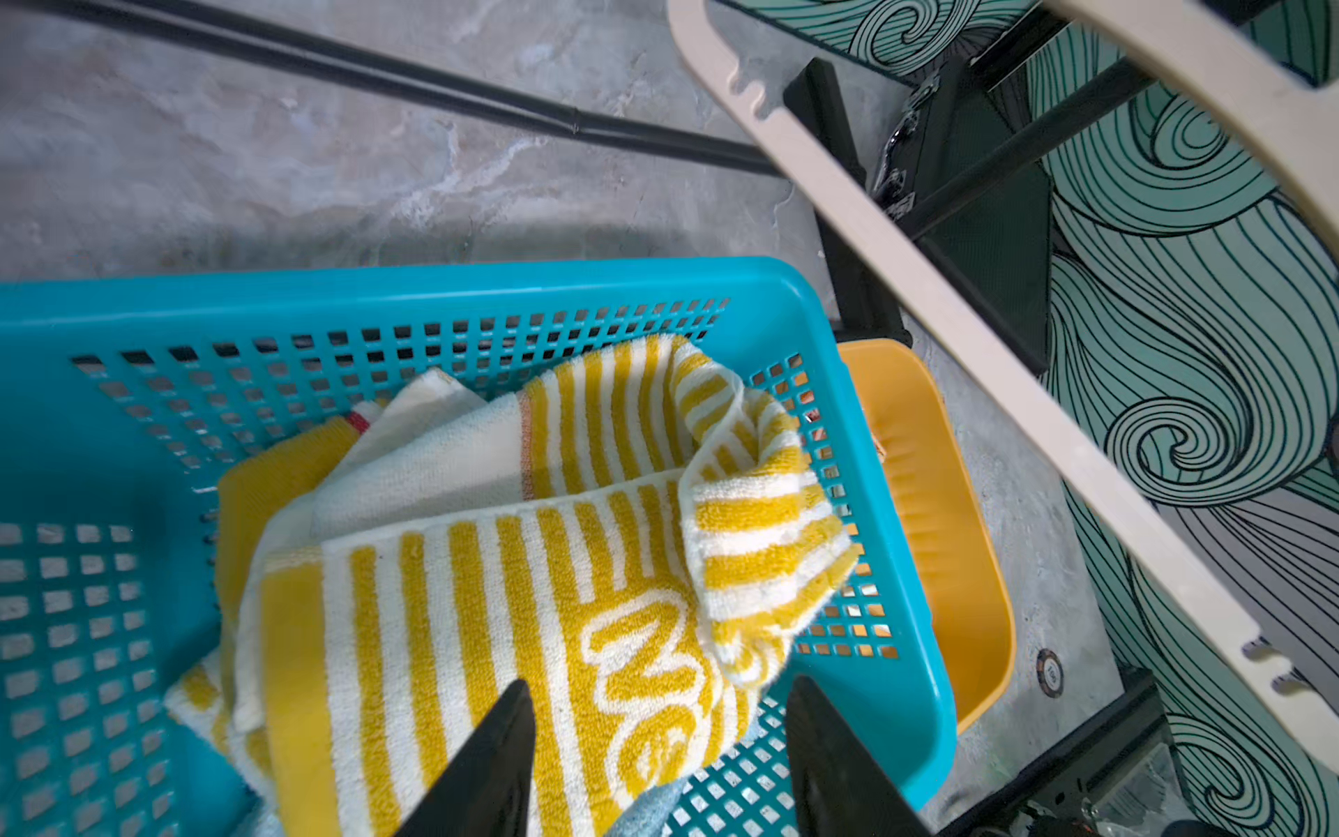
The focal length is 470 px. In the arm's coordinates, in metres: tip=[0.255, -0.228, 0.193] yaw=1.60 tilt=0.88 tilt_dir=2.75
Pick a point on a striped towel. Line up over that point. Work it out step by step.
Striped towel: pixel (508, 580)
Where the gripper would land: (564, 650)
Gap right in the image: about -0.019 m
Gap up in the image: about 0.022 m
Image right, in the arm's axes = (cos(yaw), sin(yaw)) = (cos(1.60), sin(1.60)) = (-0.029, 1.000)
Image up, in the arm's axes = (-sin(yaw), cos(yaw)) = (-1.000, -0.029)
Move = gap right * image right + gap up * image up = -0.019 * (-0.029, 1.000) + 0.022 * (-1.000, -0.029) = (-0.021, -0.020) m
New position = tip + move = (0.255, -0.228) + (-0.021, -0.020) = (0.234, -0.248) m
Length of the move = sqrt((-0.021)^2 + (-0.020)^2) = 0.029 m
Lined up before moving (within 0.02 m)? 0.029 >= 0.02, so no
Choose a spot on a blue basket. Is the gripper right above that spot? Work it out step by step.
Blue basket: pixel (434, 289)
Where the gripper would land: (564, 650)
Gap right in the image: about -0.055 m
Gap up in the image: about 0.117 m
Image right, in the arm's axes = (cos(yaw), sin(yaw)) = (cos(1.60), sin(1.60)) = (-0.029, 1.000)
Image up, in the arm's axes = (-sin(yaw), cos(yaw)) = (-1.000, -0.029)
Move = gap right * image right + gap up * image up = -0.055 * (-0.029, 1.000) + 0.117 * (-1.000, -0.029) = (-0.115, -0.058) m
New position = tip + move = (0.255, -0.228) + (-0.115, -0.058) = (0.140, -0.286) m
Length of the move = sqrt((-0.115)^2 + (-0.058)^2) = 0.129 m
Lined up (within 0.02 m)? 0.129 >= 0.02, so no
